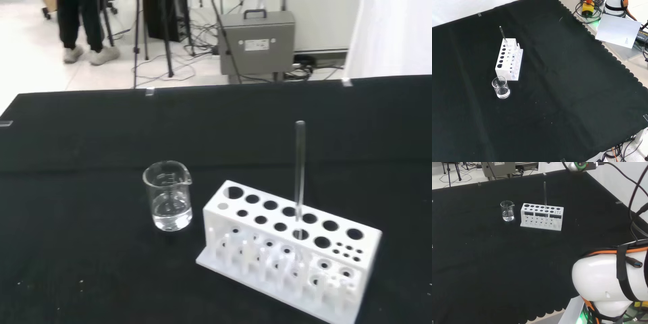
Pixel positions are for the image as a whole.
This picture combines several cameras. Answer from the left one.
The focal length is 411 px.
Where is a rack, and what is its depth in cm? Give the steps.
Position in the image: (288, 246)
Endpoints: (204, 226), (368, 281)
Size in pixels = sqrt((368 - 204)^2 + (281 - 226)^2) = 173 px
Actual size ≈ 23.3 cm
Distance from the camera = focal length * actual size / size in pixels = 411 * 23.3 / 173 = 55.4 cm
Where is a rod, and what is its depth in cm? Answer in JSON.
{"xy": [298, 176], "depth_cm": 49.5}
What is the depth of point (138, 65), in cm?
297.2
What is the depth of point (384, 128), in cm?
87.8
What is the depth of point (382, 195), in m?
0.716
